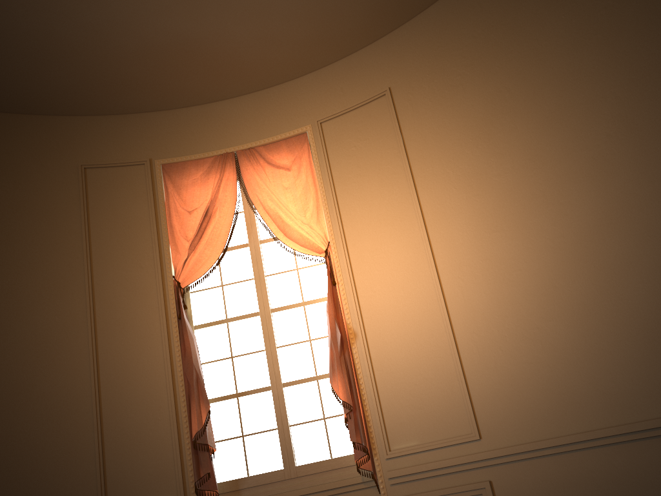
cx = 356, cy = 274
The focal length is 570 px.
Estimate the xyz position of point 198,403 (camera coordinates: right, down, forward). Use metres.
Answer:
(-1.16, 0.95, 4.19)

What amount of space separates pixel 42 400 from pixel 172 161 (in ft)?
7.09

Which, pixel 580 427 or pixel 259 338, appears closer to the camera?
pixel 580 427

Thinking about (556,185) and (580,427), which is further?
(556,185)

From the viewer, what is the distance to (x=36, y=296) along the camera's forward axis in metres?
4.33

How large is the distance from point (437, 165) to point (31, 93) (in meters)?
3.29

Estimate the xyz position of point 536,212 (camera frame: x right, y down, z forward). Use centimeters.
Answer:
(119, -41, 381)

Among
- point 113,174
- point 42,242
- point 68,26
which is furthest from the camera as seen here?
point 113,174

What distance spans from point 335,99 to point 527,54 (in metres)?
1.65

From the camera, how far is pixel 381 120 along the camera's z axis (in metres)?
4.66

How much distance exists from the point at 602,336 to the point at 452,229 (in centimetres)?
128

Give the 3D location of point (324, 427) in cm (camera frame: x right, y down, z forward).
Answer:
(-25, 118, 444)

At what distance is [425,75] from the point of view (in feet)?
14.8

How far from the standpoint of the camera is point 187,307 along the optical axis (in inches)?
180

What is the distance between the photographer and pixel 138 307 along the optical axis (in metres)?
4.51

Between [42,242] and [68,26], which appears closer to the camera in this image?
[68,26]

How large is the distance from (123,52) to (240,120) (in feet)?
3.53

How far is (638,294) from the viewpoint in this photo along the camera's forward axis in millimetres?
3302

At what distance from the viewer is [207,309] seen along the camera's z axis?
480 cm

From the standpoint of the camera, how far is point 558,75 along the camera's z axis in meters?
3.76

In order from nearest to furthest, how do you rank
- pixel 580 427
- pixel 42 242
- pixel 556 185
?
pixel 580 427 < pixel 556 185 < pixel 42 242

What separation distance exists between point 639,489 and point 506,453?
0.78m

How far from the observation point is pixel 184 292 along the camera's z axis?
4.61 meters
